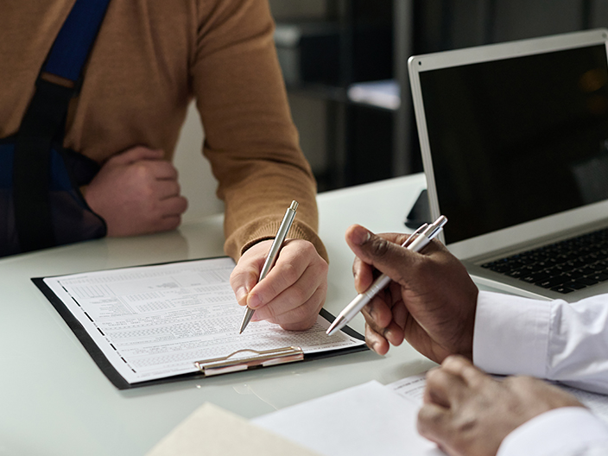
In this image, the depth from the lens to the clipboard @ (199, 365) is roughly 84.5 centimetres.
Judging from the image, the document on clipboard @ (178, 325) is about 27.9 centimetres long.
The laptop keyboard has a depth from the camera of 110.4 centimetres.
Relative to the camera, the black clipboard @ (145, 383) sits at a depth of 83.0 centimetres.
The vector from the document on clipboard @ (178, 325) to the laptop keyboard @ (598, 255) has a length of 44.8 centimetres.
